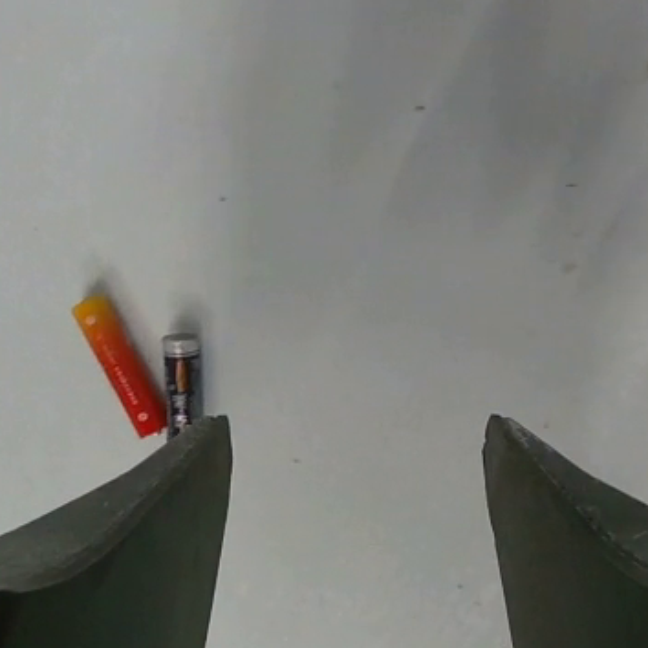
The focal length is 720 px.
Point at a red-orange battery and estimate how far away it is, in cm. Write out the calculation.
Position in the image: (99, 321)
Endpoints: (87, 298), (158, 433)
Size in pixels = sqrt((158 - 87)^2 + (433 - 298)^2) = 153 px
Actual size ≈ 4.3 cm
Distance = focal length * actual size / size in pixels = 720 * 4.3 / 153 = 20.2 cm
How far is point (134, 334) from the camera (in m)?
0.210
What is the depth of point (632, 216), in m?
0.167
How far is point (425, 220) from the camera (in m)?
0.180
